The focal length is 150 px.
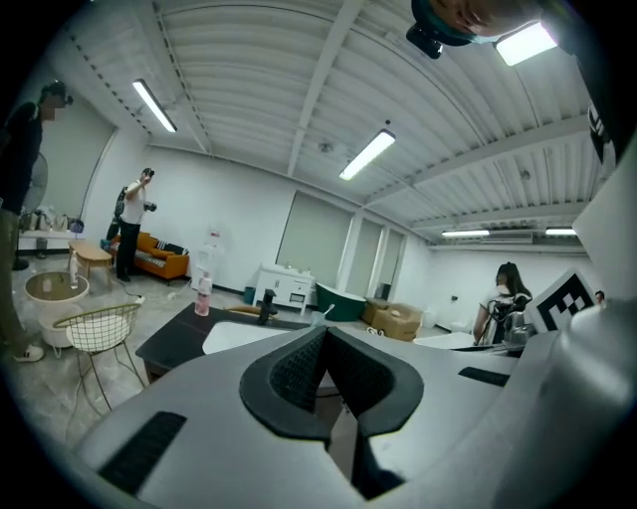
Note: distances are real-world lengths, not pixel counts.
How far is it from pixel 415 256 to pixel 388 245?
3.500 ft

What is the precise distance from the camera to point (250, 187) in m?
2.858

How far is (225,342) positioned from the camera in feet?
1.529

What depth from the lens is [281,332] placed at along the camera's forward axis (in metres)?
0.683

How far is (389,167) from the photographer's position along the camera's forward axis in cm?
210.1

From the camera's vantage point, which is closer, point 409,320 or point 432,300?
point 409,320

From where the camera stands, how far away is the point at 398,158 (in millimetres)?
1839

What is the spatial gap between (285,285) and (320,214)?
70.54 inches

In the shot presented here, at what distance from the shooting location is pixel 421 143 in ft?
4.668

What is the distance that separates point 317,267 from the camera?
11.126 feet

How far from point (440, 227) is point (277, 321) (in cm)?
396.5

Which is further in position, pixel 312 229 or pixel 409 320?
pixel 312 229

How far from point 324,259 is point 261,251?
1.426m

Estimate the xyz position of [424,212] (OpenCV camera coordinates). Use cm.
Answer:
(245.8, -98.6, 306.3)

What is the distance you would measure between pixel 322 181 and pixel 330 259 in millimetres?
1788

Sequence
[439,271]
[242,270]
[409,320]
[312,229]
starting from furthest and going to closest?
1. [439,271]
2. [312,229]
3. [242,270]
4. [409,320]

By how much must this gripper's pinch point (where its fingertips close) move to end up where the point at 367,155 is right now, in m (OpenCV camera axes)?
(0.567, -1.254, 1.479)

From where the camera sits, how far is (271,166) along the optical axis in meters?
2.740

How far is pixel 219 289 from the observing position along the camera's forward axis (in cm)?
274.0

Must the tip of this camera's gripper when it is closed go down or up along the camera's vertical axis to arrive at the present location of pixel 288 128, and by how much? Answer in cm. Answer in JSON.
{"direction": "up", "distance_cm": 188.2}

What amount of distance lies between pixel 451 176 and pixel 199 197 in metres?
4.591

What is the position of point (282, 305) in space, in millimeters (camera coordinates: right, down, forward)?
(-801, 1090, 2985)

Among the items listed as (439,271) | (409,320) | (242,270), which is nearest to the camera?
(409,320)

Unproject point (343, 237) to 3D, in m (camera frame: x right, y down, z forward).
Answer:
(0.567, -0.406, 3.585)

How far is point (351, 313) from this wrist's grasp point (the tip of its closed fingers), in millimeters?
3103

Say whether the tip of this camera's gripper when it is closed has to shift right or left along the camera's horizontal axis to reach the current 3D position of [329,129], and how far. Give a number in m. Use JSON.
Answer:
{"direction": "right", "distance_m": 0.118}

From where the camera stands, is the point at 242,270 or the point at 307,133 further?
the point at 242,270
